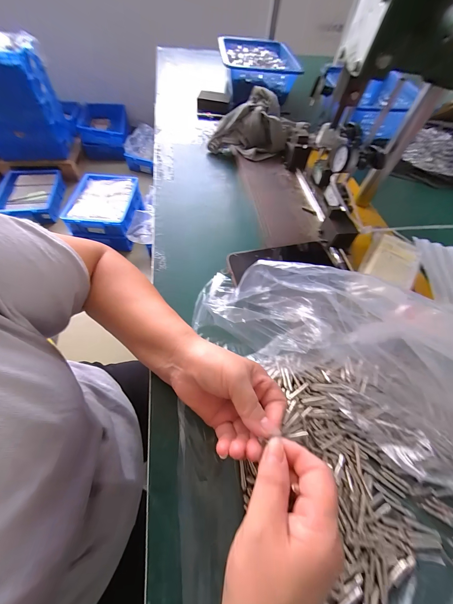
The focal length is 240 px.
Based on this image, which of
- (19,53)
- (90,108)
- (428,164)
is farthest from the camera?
(90,108)

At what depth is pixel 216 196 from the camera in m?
0.502

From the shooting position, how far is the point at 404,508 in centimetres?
24.5

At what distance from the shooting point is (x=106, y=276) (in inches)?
12.07

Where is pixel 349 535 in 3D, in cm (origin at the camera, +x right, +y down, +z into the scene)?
(11.2, 21.3, 22.2)

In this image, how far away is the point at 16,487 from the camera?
0.584ft

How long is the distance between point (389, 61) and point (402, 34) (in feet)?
0.077

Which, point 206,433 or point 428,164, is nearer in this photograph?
point 206,433

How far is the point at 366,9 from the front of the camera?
0.897 ft

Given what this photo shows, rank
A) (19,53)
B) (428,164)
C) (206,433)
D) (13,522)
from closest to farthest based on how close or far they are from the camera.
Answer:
(13,522) < (206,433) < (428,164) < (19,53)

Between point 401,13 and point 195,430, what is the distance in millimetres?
484

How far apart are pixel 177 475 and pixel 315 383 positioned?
182 mm

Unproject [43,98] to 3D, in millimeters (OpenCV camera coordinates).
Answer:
(-1174, -1304, 1564)

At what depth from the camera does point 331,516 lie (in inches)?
6.25

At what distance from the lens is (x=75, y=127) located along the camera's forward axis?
6.013 feet

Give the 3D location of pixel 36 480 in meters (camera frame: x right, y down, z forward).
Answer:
(-0.151, 0.142, 0.194)

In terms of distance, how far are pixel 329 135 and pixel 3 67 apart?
204.3 cm

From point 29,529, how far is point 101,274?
24.1cm

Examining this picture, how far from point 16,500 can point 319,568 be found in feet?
0.690

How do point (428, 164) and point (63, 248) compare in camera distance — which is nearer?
point (63, 248)

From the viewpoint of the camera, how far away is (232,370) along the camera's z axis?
23.1 centimetres

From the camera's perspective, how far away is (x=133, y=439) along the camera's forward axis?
40.1 centimetres

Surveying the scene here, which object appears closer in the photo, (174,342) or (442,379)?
(174,342)
